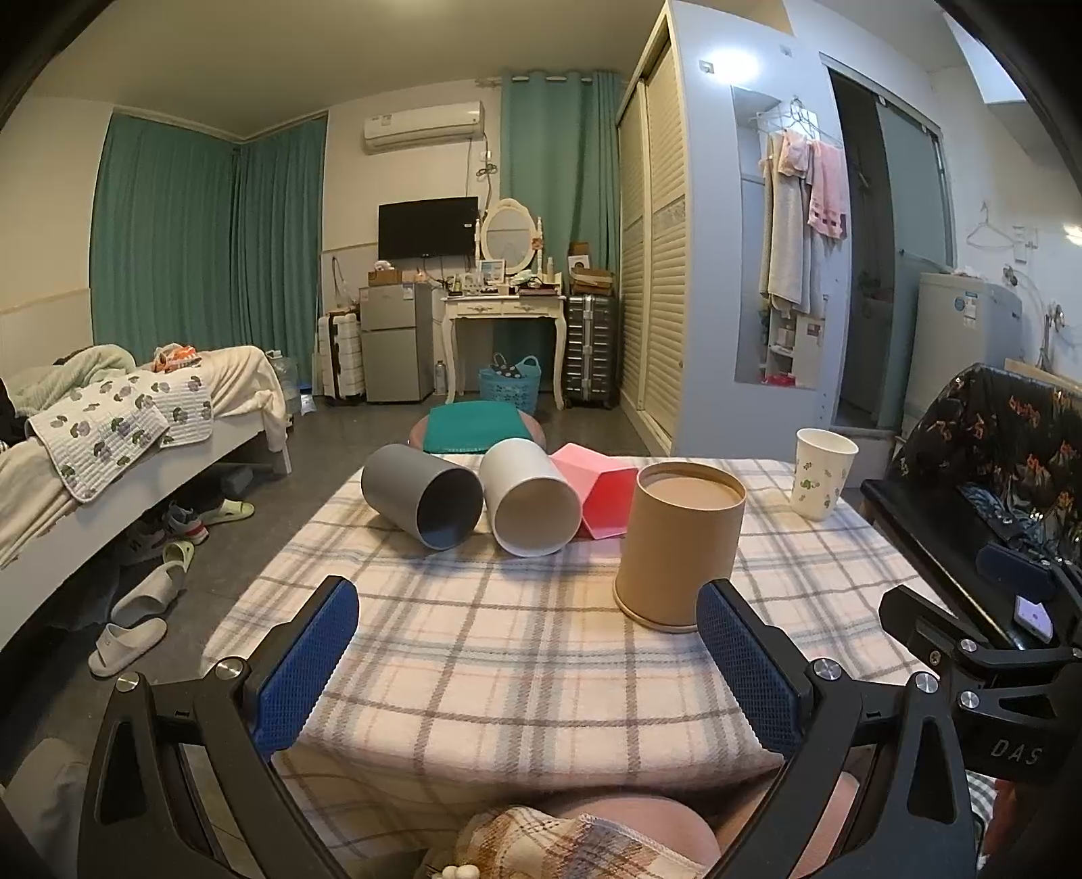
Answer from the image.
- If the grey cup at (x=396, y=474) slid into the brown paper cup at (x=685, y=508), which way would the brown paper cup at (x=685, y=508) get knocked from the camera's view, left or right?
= right
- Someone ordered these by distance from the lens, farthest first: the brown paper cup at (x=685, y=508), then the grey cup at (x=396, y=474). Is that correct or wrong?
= wrong
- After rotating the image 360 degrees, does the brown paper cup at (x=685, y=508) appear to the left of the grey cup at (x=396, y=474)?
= no
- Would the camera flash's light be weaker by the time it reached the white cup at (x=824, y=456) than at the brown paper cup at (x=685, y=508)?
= yes
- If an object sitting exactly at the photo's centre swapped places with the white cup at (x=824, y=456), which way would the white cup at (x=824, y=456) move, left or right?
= left
